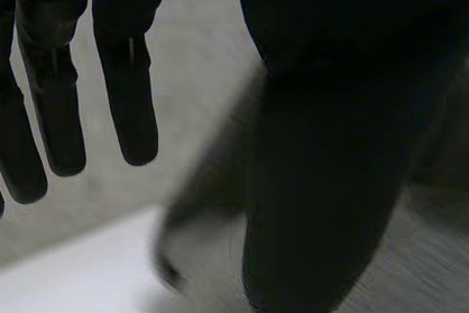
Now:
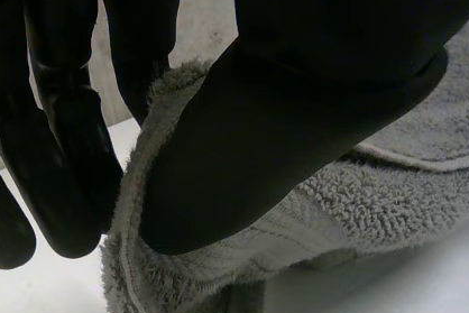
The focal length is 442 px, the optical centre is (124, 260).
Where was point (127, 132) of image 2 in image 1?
out of view
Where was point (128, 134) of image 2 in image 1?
out of view
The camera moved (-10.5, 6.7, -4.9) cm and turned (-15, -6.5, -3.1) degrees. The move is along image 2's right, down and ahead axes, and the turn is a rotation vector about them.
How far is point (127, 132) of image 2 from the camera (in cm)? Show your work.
Same point in image 1: out of view, so can't triangulate
Estimated depth ~ 65.1 cm
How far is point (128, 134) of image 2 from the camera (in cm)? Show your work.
Same point in image 1: out of view, so can't triangulate
Estimated depth ~ 64.5 cm
